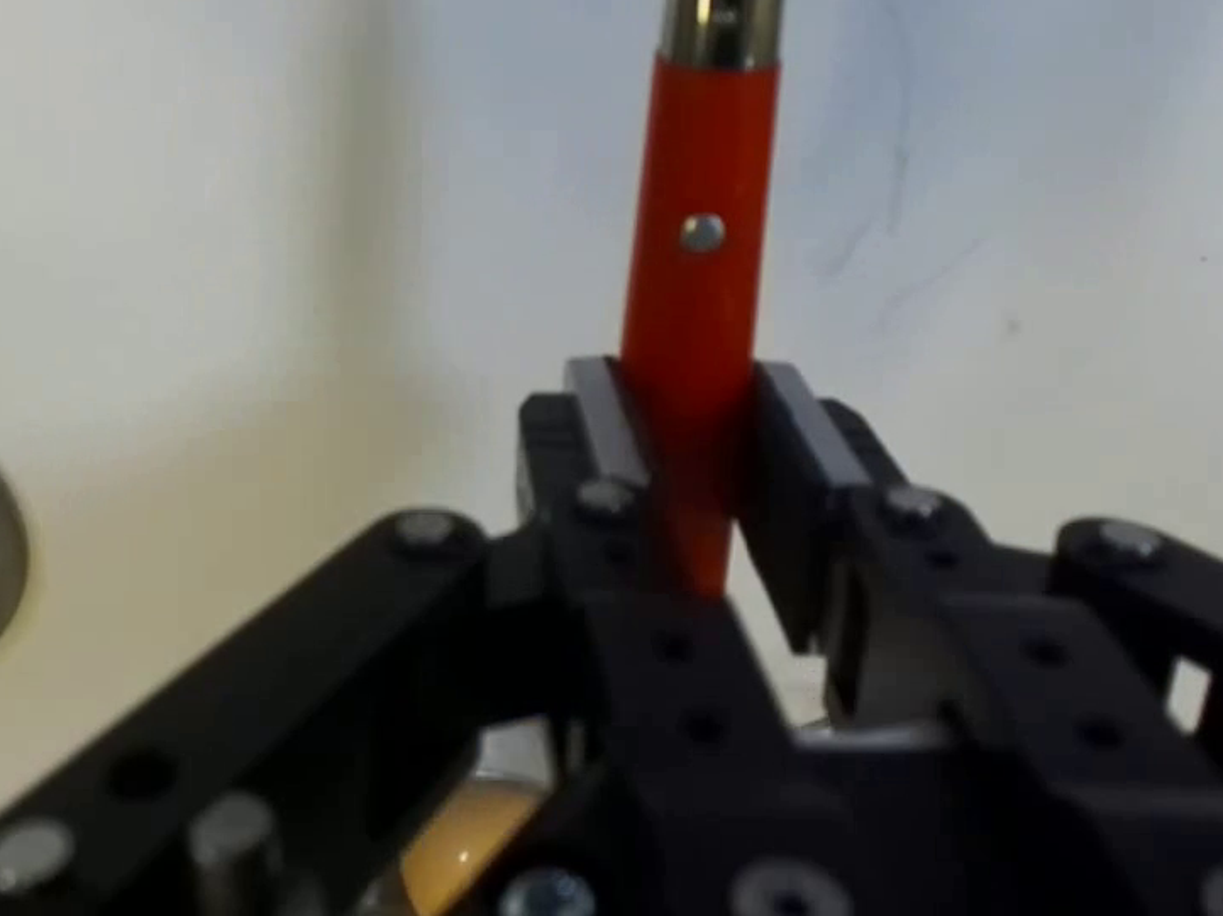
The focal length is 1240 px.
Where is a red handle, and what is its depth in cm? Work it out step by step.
Position in the image: (708, 126)
Edge pixels: (625, 321), (755, 332)
Size in the image = sqrt((755 - 625)^2 + (332 - 321)^2) = 130 px
Real size: about 1.6 cm
Depth = focal length * real size / size in the image = 1240 * 1.6 / 130 = 15.3 cm
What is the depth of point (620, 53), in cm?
20.5
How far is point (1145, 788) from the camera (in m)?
0.084
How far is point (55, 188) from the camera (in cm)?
21.5
